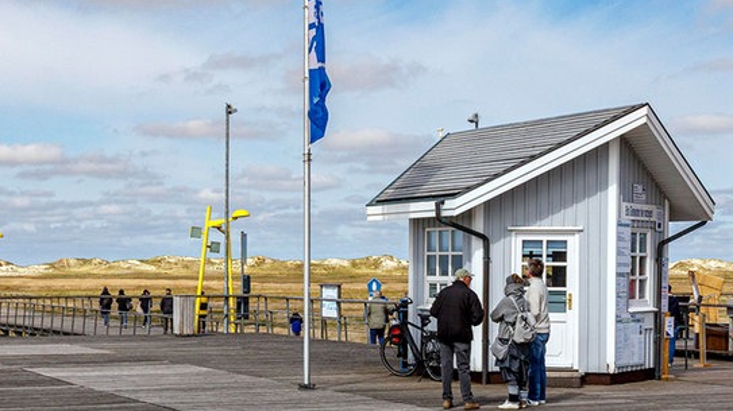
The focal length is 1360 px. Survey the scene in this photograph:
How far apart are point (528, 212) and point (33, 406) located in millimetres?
7626

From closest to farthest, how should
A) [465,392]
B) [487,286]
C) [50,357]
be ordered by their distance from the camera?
[465,392], [487,286], [50,357]

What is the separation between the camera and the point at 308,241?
18.8 m

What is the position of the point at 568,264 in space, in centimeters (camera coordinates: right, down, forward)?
(289, 85, 1976)

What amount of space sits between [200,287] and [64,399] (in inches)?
687

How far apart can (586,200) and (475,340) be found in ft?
8.52

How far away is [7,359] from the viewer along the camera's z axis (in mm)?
23942

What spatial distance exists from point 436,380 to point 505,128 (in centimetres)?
454

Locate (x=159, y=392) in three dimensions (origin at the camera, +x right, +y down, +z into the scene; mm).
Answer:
(-2736, 2489, 17934)

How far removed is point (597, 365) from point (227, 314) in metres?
14.3

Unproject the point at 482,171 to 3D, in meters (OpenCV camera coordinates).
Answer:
(1.67, -0.49, 19.89)

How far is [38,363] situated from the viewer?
2311 centimetres

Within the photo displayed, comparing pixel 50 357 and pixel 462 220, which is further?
pixel 50 357

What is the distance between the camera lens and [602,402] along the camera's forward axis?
17.6 meters

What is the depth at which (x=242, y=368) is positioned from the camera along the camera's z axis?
22068 millimetres

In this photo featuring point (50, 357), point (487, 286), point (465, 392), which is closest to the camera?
point (465, 392)

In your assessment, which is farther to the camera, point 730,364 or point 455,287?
point 730,364

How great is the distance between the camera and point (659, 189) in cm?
2180

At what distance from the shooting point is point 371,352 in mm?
26622

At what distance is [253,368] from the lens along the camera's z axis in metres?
22.1

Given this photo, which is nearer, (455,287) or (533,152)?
(455,287)

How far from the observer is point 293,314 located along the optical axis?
33918mm

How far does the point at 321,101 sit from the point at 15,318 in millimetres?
27904
